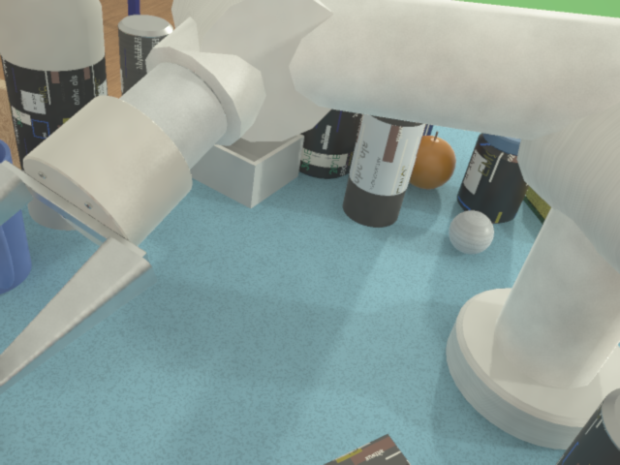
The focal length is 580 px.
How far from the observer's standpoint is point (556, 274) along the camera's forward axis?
375 millimetres

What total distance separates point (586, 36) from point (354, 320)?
26.9 centimetres

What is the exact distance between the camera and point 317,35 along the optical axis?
1.200 feet

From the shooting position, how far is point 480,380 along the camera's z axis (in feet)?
1.364

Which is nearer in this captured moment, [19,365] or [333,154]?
[19,365]

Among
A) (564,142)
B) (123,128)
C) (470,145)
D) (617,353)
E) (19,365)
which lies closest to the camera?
(19,365)

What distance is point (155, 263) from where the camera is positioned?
0.504 metres

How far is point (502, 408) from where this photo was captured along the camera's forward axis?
408 millimetres

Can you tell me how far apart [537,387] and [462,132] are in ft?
1.518

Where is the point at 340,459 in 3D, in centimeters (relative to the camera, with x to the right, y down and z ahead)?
(1.3, 9.3, 23.9)

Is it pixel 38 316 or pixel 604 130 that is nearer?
pixel 38 316

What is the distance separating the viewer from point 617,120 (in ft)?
1.057

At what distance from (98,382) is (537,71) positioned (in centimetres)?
34.5

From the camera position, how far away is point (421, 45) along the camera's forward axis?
35.0cm

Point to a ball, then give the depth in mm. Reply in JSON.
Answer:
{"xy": [471, 232], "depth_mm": 554}

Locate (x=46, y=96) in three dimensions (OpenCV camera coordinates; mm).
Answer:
(-199, -103, 443)

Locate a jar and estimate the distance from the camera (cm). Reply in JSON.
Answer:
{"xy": [493, 179], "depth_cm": 59.5}

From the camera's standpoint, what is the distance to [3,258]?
39.3 cm

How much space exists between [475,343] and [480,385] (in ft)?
0.107
